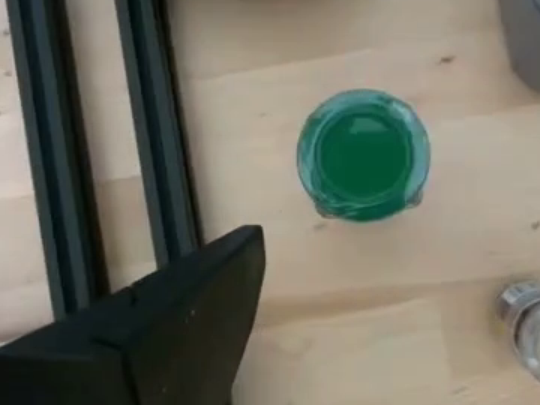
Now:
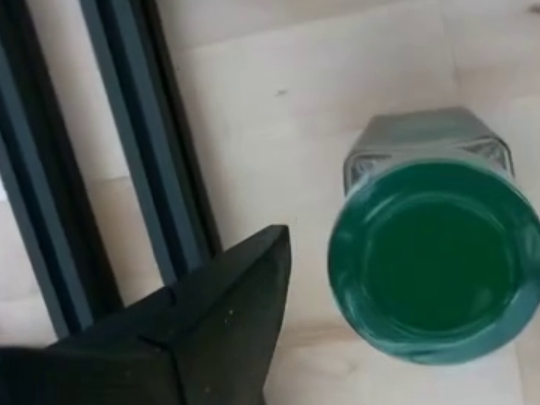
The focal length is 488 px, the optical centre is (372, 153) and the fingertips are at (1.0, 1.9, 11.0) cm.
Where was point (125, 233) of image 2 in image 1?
[128, 223]
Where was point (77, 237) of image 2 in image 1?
[87, 225]
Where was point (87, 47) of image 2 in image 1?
[118, 75]
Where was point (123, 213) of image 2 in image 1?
[130, 206]
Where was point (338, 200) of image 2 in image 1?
[307, 199]
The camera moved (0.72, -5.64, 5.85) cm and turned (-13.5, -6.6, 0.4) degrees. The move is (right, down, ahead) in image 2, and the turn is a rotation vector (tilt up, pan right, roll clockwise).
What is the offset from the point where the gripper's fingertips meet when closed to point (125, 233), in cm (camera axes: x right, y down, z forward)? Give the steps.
Same point in image 1: (128, 223)
Lens distortion: small
Corrected for the turn = (128, 223) rotated by (13.5, 6.6, -0.4) degrees = (196, 108)
Disparity in y = 108 − 233 = -125 px
Pixels from centre = 108 − 153 = -45 px
Depth = (focal length × move down − pixels from centre × move ahead) / disparity = (488 × (-5.64) − (-45) × 5.85) / (-125) = (-2752.32 − (-263.25)) / (-125) = -2489.07 / (-125) = 19.9 cm
Right of the camera = (x − centre x) × depth / focal length = (125 − 372) × 19.9 / 488 = -10.1 cm
Down from the camera = (y − centre y) × depth / focal length = (233 − 153) × 19.9 / 488 = 3.3 cm
Offset = (right, down, depth) − fingertips = (-10.1, 3.3, 19.9) − (1.0, 1.9, 11.0) = (-11.1, 1.4, 8.9) cm
Between the fingers? no
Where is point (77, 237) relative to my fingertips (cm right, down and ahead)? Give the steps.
Same point in image 1: (87, 225)
Lens distortion: small
Corrected for the turn = (87, 225) rotated by (13.5, 6.6, -0.4) degrees = (160, 110)
Disparity in y = 110 − 237 = -127 px
Pixels from centre = 110 − 153 = -43 px
Depth = (focal length × move down − pixels from centre × move ahead) / disparity = (488 × (-5.64) − (-43) × 5.85) / (-127) = (-2752.32 − (-251.55)) / (-127) = -2500.77 / (-127) = 19.7 cm
Right of the camera ≈ -12.1 cm
Down from the camera ≈ 3.4 cm
Offset = (right, down, depth) − fingertips = (-12.1, 3.4, 19.7) − (1.0, 1.9, 11.0) = (-13.1, 1.5, 8.7) cm
Between the fingers? no
